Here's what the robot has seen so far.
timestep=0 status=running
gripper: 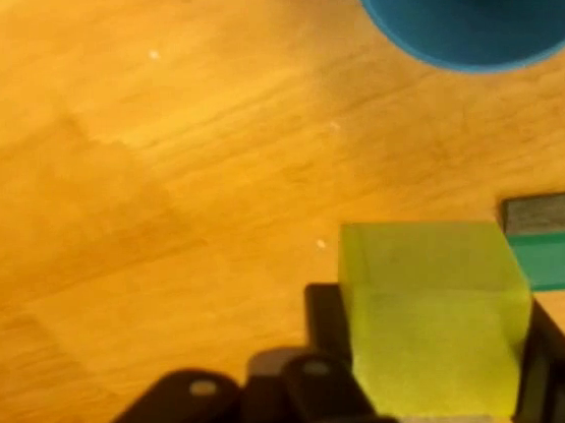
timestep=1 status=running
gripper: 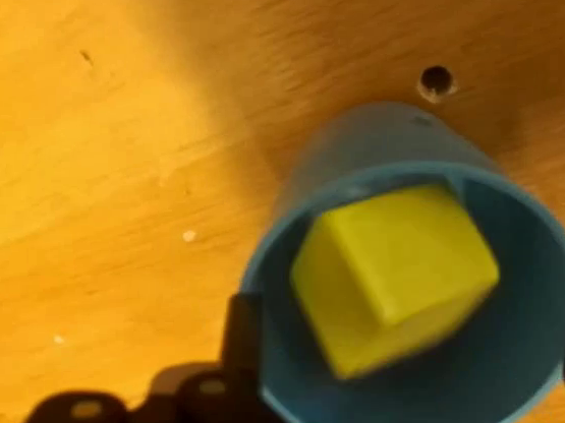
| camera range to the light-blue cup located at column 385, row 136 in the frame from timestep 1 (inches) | 7.2 |
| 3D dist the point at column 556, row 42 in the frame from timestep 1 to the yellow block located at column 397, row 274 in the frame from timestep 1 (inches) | 3.7 |
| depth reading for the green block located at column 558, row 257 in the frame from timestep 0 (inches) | 13.0 |
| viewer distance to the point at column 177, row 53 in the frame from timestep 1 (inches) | 9.4 |
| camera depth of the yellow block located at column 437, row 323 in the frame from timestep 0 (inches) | 5.6 |
